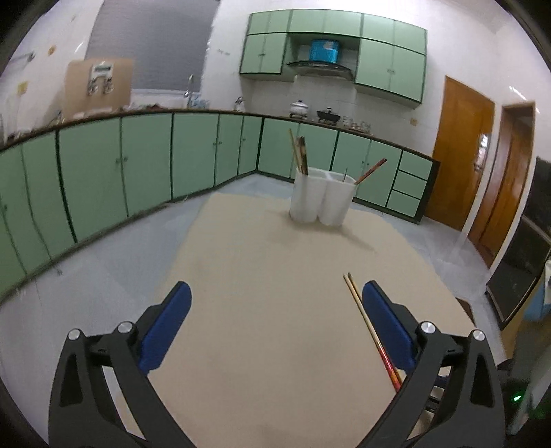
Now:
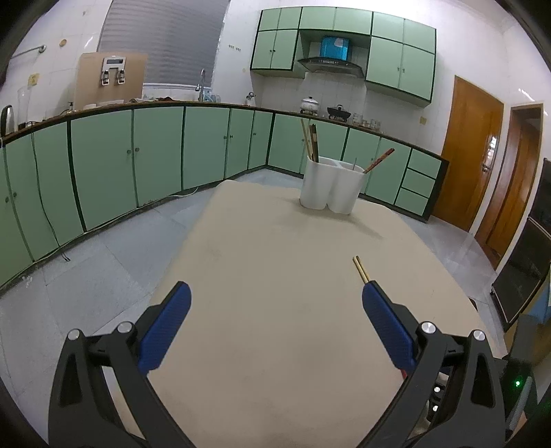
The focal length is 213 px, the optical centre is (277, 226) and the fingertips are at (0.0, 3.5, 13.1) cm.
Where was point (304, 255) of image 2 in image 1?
[295, 273]
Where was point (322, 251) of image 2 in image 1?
[313, 267]
